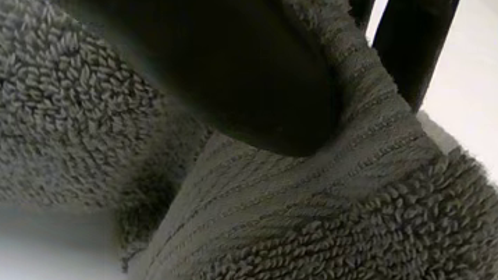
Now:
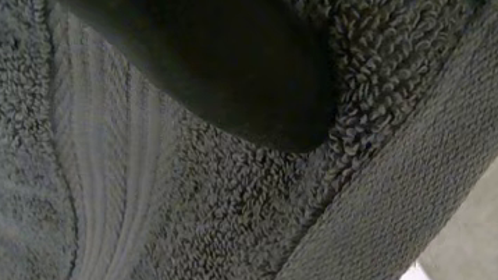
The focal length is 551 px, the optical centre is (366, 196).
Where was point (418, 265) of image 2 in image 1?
out of view
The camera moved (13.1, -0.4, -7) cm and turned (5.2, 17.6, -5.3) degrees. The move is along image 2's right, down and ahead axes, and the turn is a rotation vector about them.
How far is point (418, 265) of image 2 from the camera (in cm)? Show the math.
Match in image 1: out of view, so can't triangulate
Depth ≈ 76.0 cm
